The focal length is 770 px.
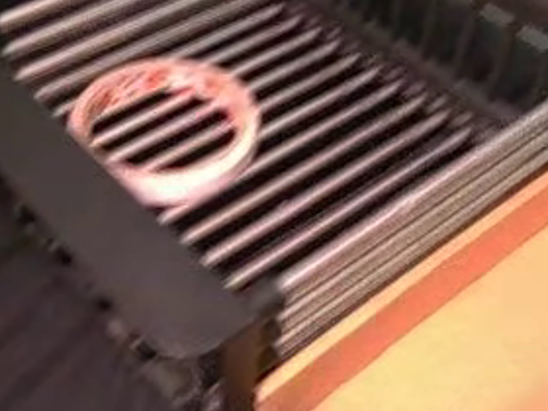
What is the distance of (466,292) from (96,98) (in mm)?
207

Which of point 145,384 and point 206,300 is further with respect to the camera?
point 145,384

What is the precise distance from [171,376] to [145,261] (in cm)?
7.9

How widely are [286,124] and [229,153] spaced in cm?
4.9

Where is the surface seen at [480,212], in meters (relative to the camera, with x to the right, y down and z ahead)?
(0.086, 0.003, 0.328)

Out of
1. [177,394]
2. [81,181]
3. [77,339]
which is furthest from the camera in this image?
[77,339]

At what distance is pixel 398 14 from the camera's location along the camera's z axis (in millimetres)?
428

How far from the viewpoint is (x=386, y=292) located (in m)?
0.289

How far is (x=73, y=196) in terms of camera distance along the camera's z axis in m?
0.257

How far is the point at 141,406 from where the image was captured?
29.8 centimetres

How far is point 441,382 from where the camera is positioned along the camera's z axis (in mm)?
308

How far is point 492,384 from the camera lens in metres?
0.309

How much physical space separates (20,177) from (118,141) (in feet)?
0.440

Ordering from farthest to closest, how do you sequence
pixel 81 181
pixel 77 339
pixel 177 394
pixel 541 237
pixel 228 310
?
pixel 541 237
pixel 77 339
pixel 177 394
pixel 81 181
pixel 228 310

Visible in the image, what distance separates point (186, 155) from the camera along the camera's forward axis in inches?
15.25

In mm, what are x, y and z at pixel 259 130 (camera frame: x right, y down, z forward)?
(-8, -37, 387)

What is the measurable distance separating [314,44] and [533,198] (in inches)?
6.96

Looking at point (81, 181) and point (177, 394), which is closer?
point (81, 181)

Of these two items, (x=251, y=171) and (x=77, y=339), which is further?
(x=251, y=171)

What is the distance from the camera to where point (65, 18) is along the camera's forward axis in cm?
37.4

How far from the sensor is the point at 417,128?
1.309 ft

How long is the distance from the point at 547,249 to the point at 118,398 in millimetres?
204

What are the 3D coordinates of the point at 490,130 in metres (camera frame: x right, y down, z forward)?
(0.110, -0.038, 0.403)
